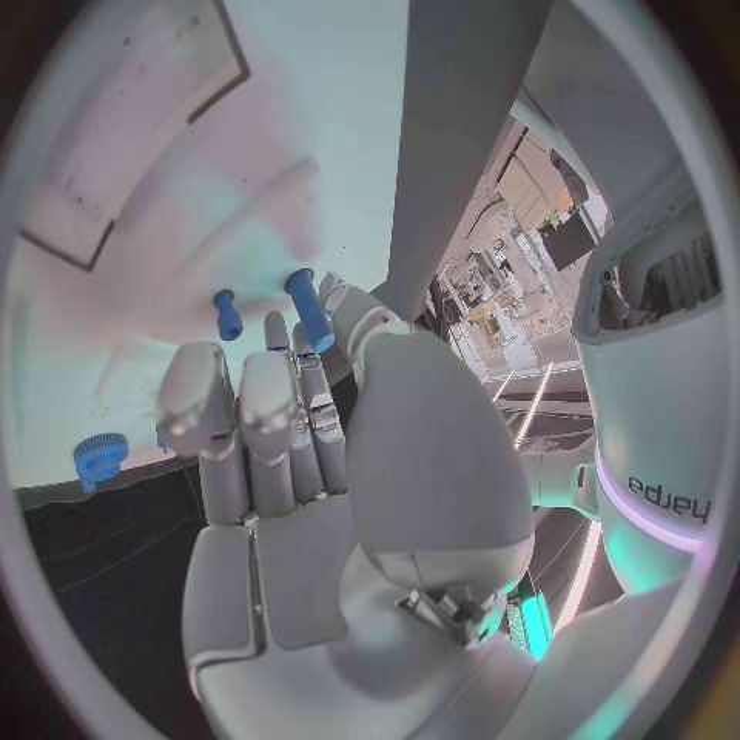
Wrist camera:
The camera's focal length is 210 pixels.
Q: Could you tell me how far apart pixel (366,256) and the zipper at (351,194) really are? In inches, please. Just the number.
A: Not found
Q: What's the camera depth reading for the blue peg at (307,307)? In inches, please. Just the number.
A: 4.7
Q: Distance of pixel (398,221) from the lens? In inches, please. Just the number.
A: 6.0
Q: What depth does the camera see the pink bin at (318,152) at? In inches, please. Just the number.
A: No pink bin in this image
